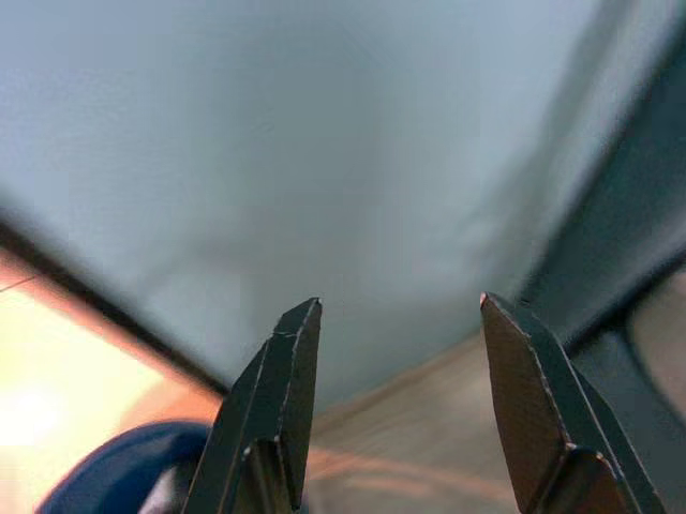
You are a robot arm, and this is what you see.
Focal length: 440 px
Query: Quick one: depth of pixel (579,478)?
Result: Roughly 69 millimeters.
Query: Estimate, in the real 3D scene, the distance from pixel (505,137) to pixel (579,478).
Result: Roughly 289 millimeters.
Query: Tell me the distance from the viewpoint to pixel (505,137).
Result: Roughly 319 millimeters.
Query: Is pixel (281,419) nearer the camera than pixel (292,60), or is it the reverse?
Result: Pixel (281,419).
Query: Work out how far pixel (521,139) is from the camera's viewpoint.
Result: Roughly 326 millimeters.
